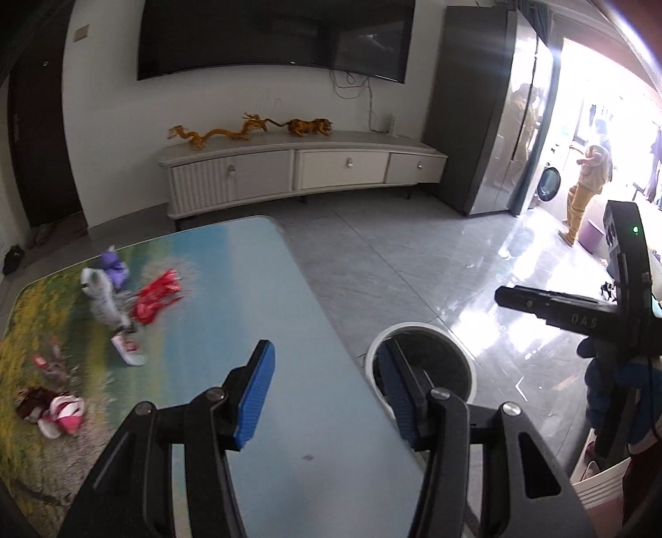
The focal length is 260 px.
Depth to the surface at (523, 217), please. approximately 6.7 ft
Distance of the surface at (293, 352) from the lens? approximately 0.8 ft
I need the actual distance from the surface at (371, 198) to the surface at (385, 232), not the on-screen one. approximately 1.4 ft
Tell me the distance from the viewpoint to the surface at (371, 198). approximately 5.3 ft
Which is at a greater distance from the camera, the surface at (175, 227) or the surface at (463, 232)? the surface at (463, 232)
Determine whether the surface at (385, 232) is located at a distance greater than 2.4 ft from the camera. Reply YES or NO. YES
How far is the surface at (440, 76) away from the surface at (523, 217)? approximately 5.5 ft
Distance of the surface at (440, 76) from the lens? approximately 4.4 ft
